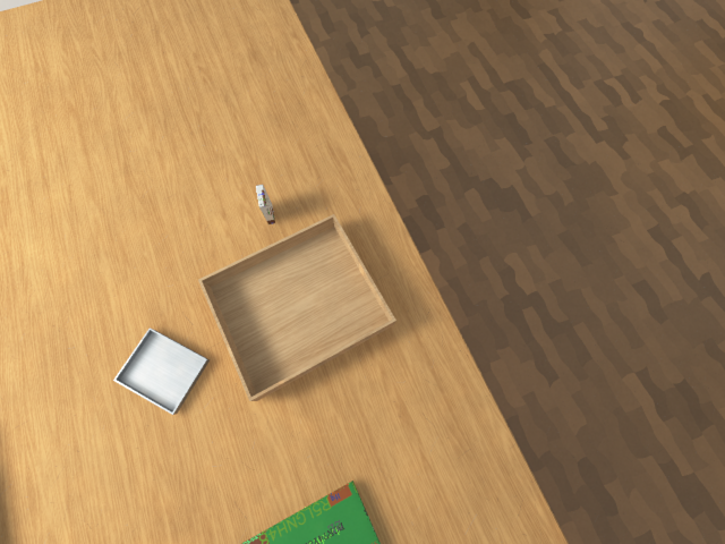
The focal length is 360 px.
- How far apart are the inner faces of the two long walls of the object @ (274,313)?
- About 0.156 m.
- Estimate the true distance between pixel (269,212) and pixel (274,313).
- About 0.133 m.
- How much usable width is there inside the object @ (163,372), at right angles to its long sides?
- About 0.067 m.
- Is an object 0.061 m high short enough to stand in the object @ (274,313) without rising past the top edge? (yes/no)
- No.
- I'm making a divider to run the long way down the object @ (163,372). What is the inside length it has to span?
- About 0.083 m.
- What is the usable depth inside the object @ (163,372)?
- About 0.008 m.
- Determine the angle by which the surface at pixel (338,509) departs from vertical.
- About 90°.
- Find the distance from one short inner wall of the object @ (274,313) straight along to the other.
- About 0.183 m.
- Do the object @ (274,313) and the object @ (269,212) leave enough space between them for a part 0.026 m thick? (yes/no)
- Yes.
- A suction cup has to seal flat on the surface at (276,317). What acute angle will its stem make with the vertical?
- About 0°.
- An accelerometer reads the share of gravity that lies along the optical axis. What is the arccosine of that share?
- About 19°.
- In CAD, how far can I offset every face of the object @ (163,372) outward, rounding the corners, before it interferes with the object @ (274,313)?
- About 0.032 m.
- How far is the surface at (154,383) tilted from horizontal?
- About 0°.
